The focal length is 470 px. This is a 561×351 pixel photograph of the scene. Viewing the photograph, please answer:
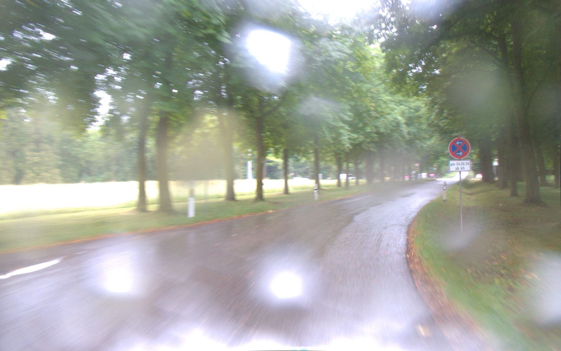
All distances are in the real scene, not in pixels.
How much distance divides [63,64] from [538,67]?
21413 mm

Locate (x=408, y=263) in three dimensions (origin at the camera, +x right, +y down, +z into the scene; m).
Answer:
(2.15, 1.50, 8.22)

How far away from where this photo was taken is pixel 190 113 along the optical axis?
2983cm

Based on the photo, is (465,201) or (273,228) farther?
(465,201)

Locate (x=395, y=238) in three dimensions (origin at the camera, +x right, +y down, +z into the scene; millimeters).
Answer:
(2611, 1486, 11194)

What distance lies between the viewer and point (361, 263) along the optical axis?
827cm

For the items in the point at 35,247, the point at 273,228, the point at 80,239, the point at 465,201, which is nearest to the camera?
the point at 35,247

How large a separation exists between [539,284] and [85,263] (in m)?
7.37

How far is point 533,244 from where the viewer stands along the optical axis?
10543 millimetres

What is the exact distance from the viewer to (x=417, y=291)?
6.29 meters

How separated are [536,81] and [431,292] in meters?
19.6

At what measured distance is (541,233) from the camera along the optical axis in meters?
11.9

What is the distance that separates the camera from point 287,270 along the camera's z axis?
7359 mm

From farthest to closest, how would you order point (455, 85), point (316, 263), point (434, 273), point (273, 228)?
point (455, 85)
point (273, 228)
point (316, 263)
point (434, 273)

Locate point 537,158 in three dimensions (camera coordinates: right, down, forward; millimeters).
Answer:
(11308, -607, 21141)

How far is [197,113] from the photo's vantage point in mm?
31577

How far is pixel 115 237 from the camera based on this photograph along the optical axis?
1103cm

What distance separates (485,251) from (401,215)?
5852 millimetres

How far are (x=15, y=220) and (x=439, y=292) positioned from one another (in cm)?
2223

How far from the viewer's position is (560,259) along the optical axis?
881 centimetres

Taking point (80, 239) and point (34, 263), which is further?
point (80, 239)

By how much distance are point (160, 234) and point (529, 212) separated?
13.2 m

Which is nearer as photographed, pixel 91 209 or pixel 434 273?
pixel 434 273
